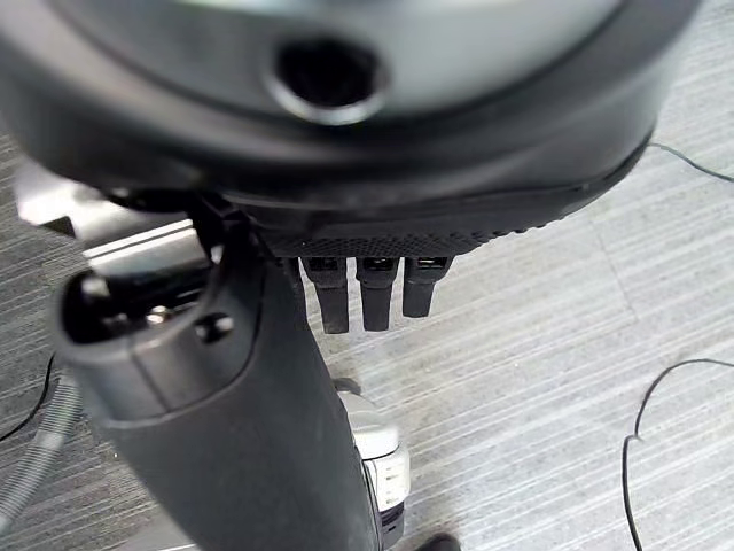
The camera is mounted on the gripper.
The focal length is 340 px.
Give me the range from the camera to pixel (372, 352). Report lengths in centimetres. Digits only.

63.0

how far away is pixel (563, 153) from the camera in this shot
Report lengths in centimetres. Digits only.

5.9

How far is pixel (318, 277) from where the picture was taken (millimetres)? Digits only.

138

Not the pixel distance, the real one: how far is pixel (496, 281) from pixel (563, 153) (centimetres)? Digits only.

63.4

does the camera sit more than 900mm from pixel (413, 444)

no

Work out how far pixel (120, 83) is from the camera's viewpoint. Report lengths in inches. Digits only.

1.7

